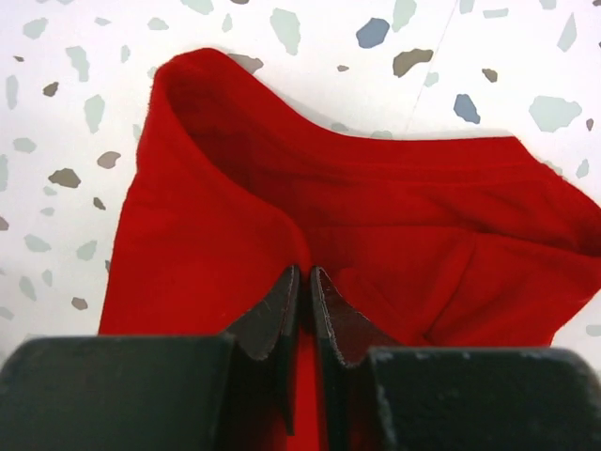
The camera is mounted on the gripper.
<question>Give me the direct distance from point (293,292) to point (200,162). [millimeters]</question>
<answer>86</answer>
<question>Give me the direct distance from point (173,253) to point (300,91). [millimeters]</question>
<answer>101</answer>
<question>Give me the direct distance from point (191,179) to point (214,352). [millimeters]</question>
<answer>150</answer>
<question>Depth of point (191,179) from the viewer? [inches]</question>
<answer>6.8</answer>
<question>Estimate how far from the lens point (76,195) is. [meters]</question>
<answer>0.206</answer>
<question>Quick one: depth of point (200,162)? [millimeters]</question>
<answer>167</answer>
